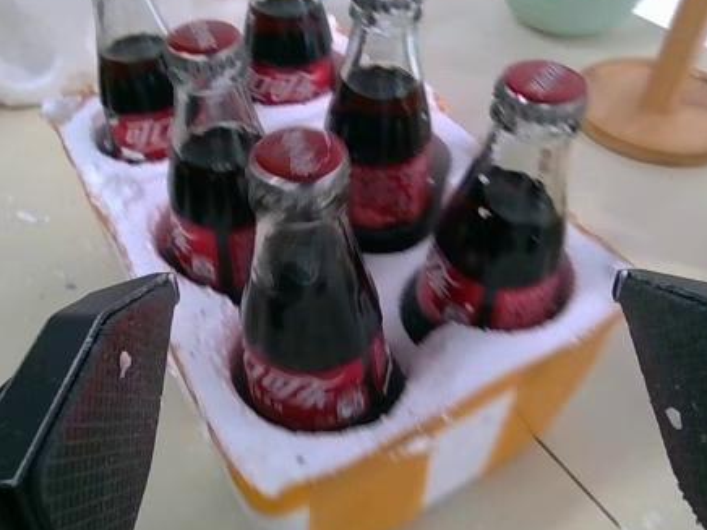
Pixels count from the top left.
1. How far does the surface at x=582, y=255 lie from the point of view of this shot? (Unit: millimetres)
257
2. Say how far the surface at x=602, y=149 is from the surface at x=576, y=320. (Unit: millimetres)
276
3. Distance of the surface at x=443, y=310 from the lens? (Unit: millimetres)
252
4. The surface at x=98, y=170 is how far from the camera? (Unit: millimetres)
299
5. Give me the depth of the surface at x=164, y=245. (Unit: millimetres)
271
